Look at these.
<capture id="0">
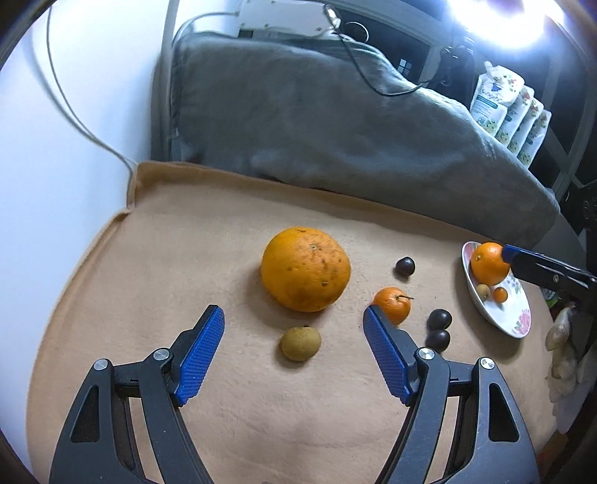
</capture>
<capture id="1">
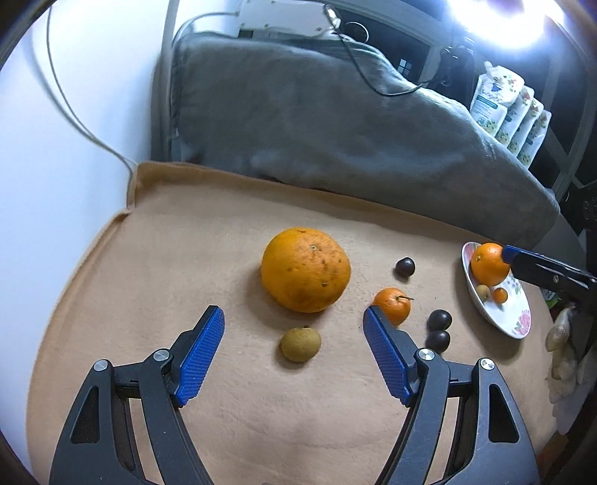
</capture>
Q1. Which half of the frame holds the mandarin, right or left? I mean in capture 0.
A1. Right

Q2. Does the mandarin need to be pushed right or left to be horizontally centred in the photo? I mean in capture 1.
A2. Left

